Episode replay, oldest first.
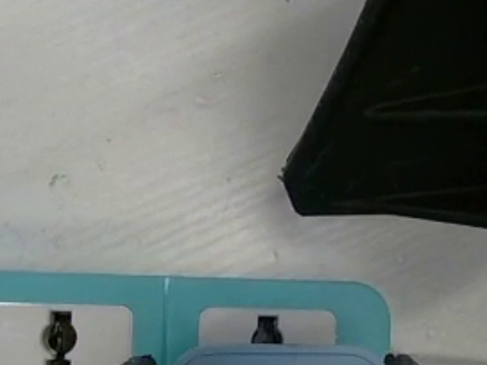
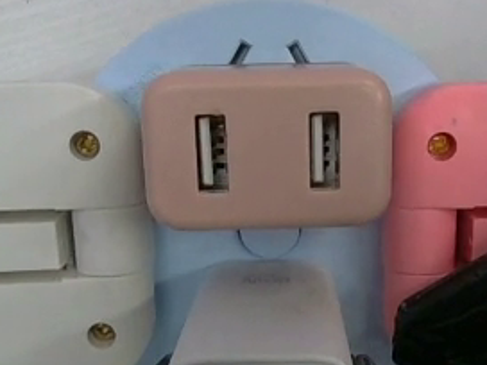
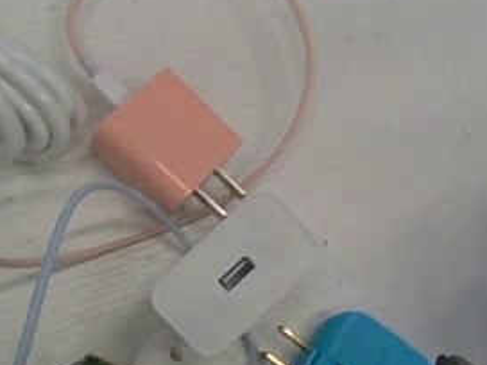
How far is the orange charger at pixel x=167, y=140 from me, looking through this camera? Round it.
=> Approx. 27 centimeters.
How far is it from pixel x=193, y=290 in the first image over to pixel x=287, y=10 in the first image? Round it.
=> Approx. 9 centimeters.
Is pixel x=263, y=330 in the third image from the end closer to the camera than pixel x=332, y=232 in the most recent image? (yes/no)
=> Yes.
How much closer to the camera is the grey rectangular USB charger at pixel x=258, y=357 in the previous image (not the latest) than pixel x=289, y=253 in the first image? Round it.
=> 9 centimeters.
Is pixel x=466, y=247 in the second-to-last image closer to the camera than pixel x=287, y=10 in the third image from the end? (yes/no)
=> Yes.
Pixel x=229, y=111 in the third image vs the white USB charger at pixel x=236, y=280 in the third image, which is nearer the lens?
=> The white USB charger at pixel x=236, y=280 in the third image.
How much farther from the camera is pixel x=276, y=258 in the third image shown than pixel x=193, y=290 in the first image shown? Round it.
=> 6 centimeters.
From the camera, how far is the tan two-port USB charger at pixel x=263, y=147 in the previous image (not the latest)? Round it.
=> Approx. 12 centimeters.
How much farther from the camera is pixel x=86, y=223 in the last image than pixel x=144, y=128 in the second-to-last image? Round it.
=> 16 centimeters.
